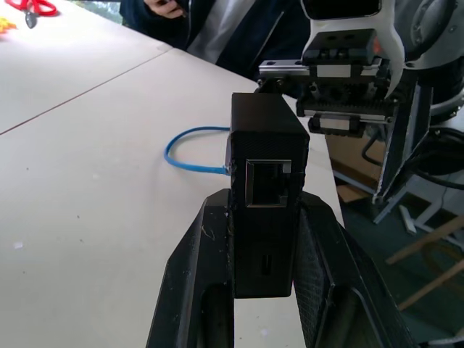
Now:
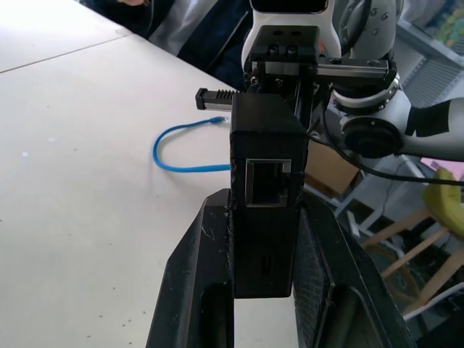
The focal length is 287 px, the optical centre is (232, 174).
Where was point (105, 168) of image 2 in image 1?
[162, 182]
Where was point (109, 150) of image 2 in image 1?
[164, 164]
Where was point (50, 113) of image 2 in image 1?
[110, 134]
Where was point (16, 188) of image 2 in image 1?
[90, 207]
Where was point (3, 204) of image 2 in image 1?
[82, 223]
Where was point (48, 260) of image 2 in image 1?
[123, 273]
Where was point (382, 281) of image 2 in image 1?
on the gripper
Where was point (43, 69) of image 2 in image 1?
[99, 93]
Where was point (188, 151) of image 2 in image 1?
hidden
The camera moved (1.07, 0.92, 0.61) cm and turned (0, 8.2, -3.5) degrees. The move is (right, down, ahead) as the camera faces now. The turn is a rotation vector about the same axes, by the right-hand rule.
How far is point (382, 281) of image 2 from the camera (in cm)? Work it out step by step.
Same point in image 1: it moves with the camera, so can't triangulate
Depth by eye ≈ 6.1 cm
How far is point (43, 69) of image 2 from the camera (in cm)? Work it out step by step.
Same point in image 1: (99, 93)
Lens distortion: small
Without the rotation = (99, 93) rotated by (0, -8.2, 3.5) degrees = (51, 76)
Shift in x = 51 − 43 = 8 px, too small to triangulate
Depth by eye ≈ 37.8 cm
